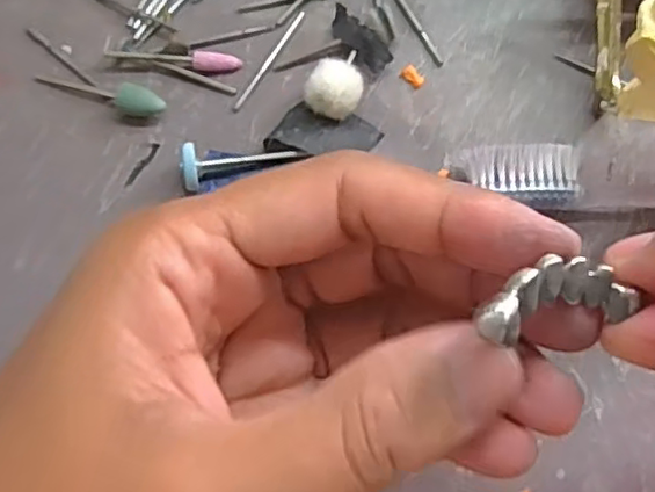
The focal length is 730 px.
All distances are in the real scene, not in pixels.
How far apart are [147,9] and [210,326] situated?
153mm

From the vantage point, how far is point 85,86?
252mm

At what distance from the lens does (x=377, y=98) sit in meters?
0.243

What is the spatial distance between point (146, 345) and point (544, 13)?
18.8 cm

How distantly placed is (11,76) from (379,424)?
19.2cm

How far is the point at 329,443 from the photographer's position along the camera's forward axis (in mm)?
120

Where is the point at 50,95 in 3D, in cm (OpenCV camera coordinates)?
(-8.9, -5.1, 25.0)

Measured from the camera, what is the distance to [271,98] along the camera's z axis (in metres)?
0.246

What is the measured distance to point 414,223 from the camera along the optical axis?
5.22 inches

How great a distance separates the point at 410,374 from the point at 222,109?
0.145 meters

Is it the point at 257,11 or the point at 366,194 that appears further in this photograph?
the point at 257,11

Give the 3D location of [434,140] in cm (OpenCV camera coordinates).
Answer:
(3.6, -3.5, 23.7)

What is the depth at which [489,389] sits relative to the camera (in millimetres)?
129

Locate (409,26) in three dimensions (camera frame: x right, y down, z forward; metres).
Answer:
(0.030, -0.079, 0.251)

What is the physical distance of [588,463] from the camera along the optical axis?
0.203 m

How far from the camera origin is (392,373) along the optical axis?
4.93 inches

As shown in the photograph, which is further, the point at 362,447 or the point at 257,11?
the point at 257,11

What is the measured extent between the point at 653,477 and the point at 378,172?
127 millimetres

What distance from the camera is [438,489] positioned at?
0.668 feet

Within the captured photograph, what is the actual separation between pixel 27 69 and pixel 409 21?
13.0cm
